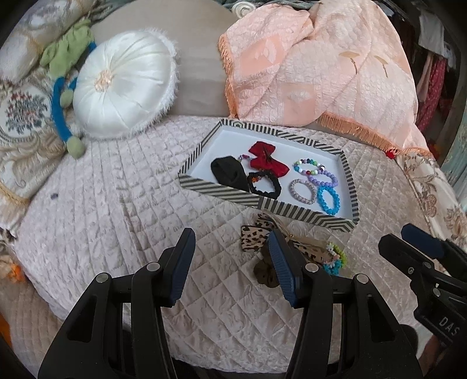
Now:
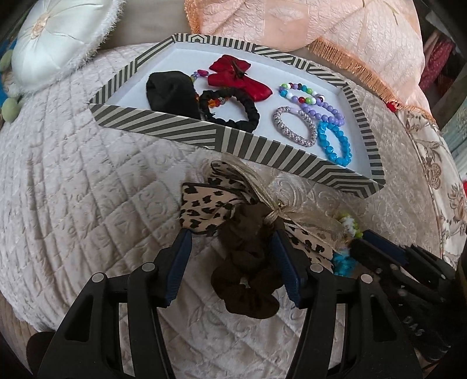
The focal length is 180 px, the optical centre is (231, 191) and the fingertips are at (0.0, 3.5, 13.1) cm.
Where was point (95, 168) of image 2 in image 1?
[184, 213]
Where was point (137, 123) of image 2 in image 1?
[211, 190]
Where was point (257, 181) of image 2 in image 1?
[280, 224]
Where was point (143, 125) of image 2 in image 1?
[215, 192]
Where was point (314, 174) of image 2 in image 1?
[311, 220]
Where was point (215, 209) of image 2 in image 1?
[258, 238]
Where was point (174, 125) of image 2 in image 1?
[234, 195]
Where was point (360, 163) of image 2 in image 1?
[346, 209]
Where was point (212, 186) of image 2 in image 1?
[257, 226]
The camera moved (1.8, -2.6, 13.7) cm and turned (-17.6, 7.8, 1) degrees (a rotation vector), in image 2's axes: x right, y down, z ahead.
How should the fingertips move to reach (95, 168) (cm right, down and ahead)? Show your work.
Match in image 1: (184, 213)
Lens distortion: too large to triangulate
Estimated depth ~ 13.9 cm
Right of the camera ~ -13.4 cm
Down from the camera ~ -2.3 cm
From the fingertips = (right, down, depth) - fingertips = (-13.4, -2.3, 13.9) - (0.0, 3.5, 13.1) = (-13.4, -5.8, 0.8) cm
If I closed now, would that point be between the fingertips? no
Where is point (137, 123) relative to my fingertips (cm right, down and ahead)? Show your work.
Match in image 1: (211, 190)
Lens distortion: too large to triangulate
Estimated depth ~ 14.6 cm
Right of the camera ~ -8.8 cm
Down from the camera ~ -6.5 cm
From the fingertips = (right, down, depth) - fingertips = (-8.8, -6.5, 14.6) - (0.0, 3.5, 13.1) = (-8.8, -10.0, 1.5) cm
If I closed now, would that point be between the fingertips? no
